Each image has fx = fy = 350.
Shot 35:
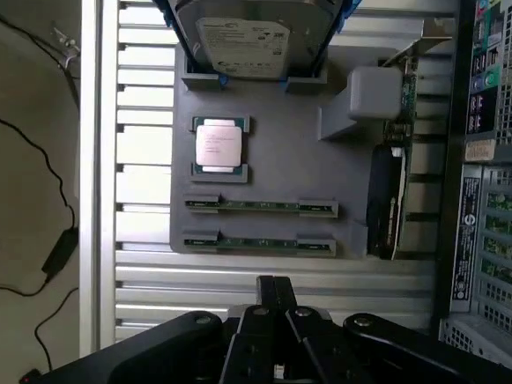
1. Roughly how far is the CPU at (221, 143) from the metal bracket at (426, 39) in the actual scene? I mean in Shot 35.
7.1 inches
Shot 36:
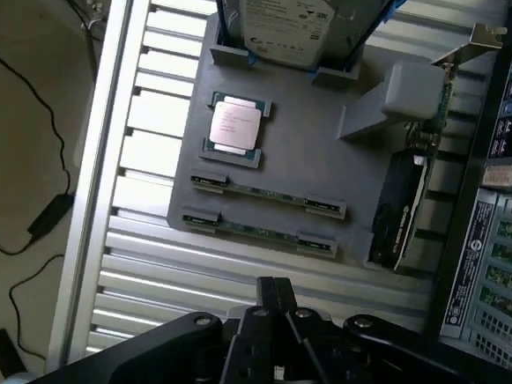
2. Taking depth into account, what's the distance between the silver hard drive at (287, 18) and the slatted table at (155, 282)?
10.5 inches
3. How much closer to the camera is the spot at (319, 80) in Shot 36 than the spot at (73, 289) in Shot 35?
36.8 inches
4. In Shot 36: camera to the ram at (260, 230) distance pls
12.7 inches
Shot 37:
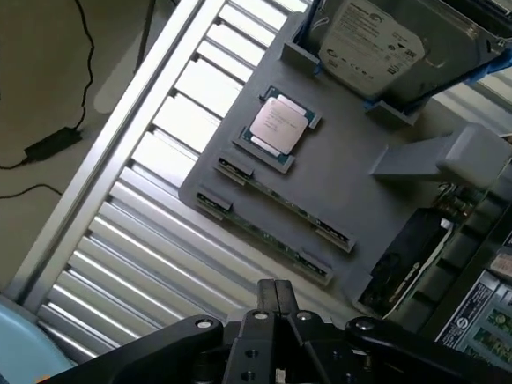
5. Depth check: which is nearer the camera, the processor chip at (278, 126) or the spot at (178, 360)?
The spot at (178, 360)
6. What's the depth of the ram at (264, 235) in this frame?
12.3 inches
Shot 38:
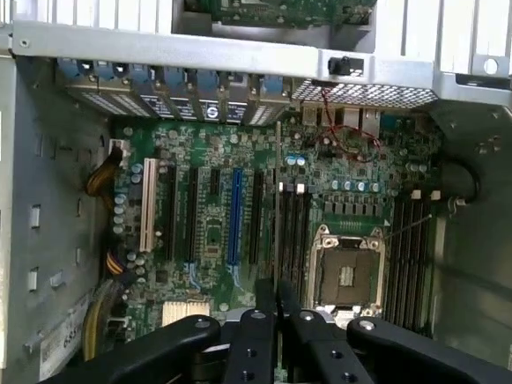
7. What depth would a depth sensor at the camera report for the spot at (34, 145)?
7.9 inches
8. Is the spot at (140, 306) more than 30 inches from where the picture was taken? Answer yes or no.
No
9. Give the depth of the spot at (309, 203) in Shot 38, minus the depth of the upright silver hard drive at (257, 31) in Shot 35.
4.6 inches
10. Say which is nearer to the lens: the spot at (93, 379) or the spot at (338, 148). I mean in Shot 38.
The spot at (93, 379)
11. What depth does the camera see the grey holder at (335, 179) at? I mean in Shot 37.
12.9 inches
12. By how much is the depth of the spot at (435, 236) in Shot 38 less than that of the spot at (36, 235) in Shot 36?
33.0 inches
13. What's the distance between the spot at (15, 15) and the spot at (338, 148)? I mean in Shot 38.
10.9 inches
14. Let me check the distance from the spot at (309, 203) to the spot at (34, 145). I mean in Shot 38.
9.3 inches
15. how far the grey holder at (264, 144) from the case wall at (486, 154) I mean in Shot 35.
7.6 inches
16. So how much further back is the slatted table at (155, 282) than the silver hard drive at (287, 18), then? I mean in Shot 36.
4.4 inches
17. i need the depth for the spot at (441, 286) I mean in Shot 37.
13.4 inches
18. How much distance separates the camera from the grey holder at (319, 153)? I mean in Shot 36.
13.0 inches
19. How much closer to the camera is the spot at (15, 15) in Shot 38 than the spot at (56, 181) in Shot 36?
39.1 inches
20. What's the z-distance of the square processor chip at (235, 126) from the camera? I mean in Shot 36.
12.3 inches
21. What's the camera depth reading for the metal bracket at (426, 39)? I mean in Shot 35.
8.7 inches
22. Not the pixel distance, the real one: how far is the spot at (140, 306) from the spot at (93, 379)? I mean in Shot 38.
11.1 inches
